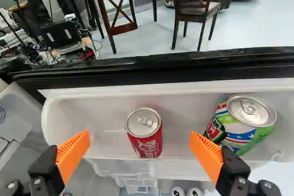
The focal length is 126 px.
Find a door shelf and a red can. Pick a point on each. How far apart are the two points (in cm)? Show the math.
Door shelf: pixel (100, 92), depth ≈ 18.6 cm
Red can: pixel (145, 139), depth ≈ 17.3 cm
Difference in the image plane ≈ 9.3 cm
Depth difference = 18.6 - 17.3 = 1.3 cm
Total distance = sqrt(difference in the image plane^2 + depth difference^2) = sqrt(9.3^2 + 1.3^2) = 9.4 cm
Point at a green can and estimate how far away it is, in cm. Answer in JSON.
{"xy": [245, 126], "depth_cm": 14.7}
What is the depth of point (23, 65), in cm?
18.9
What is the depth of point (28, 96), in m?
0.23
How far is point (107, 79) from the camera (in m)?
0.18
